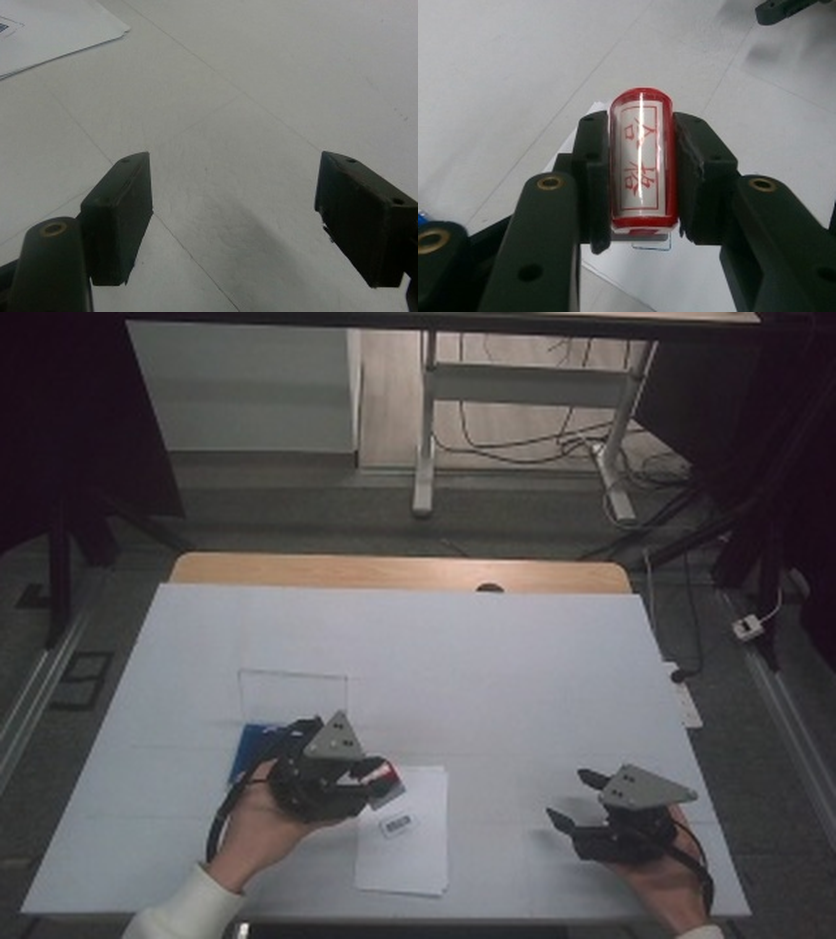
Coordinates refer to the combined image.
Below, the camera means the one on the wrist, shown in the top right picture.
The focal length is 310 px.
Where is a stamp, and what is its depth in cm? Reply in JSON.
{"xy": [643, 161], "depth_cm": 10.1}
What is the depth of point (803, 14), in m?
0.296
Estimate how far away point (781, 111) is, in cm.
24.3
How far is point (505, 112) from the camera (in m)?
0.227
